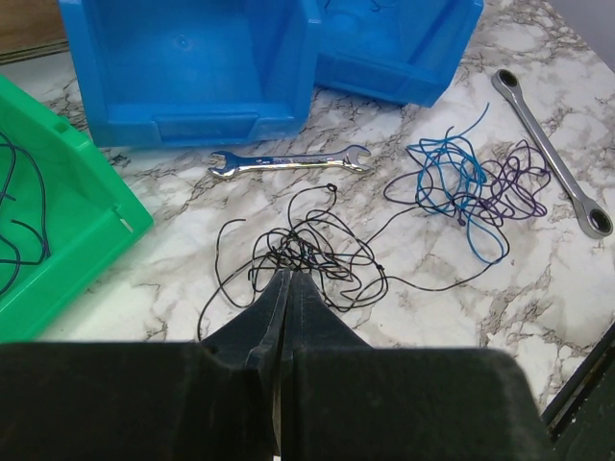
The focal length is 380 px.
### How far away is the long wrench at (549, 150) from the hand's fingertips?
42.1cm.

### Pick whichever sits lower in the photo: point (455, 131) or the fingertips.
The fingertips.

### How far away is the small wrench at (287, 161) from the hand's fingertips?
19.8cm.

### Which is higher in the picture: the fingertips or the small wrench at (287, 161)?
The small wrench at (287, 161).

